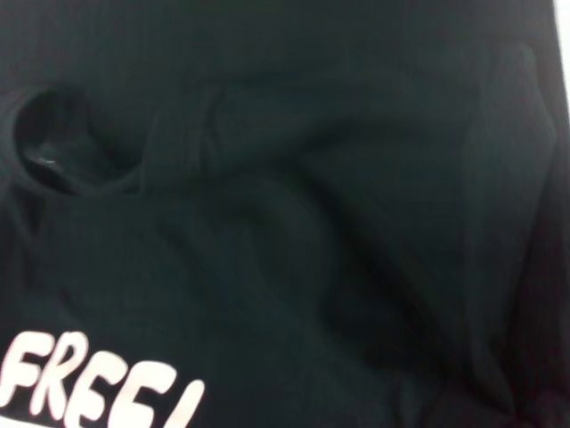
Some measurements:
Need depth of the spot at pixel (69, 56) from the camera.
A) 272 cm
B) 72 cm
C) 37 cm
D) 140 cm
Answer:
C)
Checking: how far is the spot at pixel (91, 69) from my camera right now?
A) 66 cm
B) 37 cm
C) 117 cm
Answer:
B)
From the camera, how far is the spot at pixel (72, 63)?
A) 37 cm
B) 19 cm
Answer:
A)
If I'm looking through this camera, how far away is the spot at pixel (10, 44)?
A) 39 cm
B) 22 cm
Answer:
A)
